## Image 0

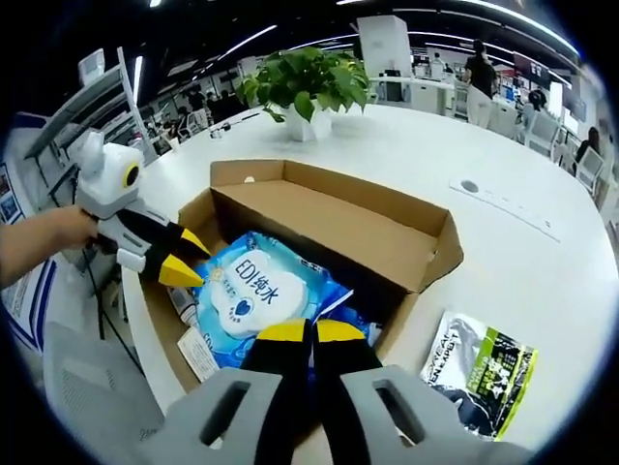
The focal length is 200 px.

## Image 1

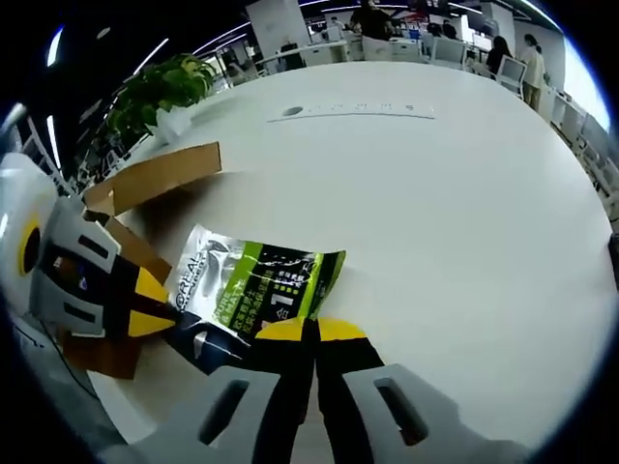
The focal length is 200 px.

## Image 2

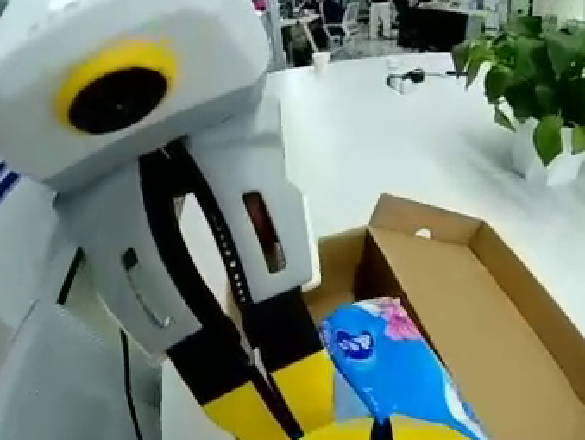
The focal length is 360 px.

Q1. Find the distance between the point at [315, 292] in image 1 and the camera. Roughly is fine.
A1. 134 millimeters

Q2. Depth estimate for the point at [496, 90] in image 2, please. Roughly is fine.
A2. 472 millimeters

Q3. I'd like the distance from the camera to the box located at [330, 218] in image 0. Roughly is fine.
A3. 224 millimeters

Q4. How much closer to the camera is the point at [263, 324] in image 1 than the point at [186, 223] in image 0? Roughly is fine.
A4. 130 millimeters

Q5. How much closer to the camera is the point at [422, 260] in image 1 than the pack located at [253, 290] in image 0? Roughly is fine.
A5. 27 millimeters

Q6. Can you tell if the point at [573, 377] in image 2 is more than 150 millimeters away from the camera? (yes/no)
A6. yes

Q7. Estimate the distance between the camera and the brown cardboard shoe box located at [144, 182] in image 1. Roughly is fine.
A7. 137 millimeters

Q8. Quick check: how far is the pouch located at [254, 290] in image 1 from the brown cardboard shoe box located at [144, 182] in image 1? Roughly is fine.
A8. 140 millimeters

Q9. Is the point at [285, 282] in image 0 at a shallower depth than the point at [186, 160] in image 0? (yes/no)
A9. yes

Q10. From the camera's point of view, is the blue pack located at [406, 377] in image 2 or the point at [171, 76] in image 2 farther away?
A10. the blue pack located at [406, 377] in image 2

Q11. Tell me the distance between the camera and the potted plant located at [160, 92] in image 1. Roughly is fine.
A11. 354 millimeters

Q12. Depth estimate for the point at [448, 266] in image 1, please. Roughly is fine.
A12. 120 millimeters

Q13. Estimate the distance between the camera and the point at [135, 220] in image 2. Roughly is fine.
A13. 107 millimeters

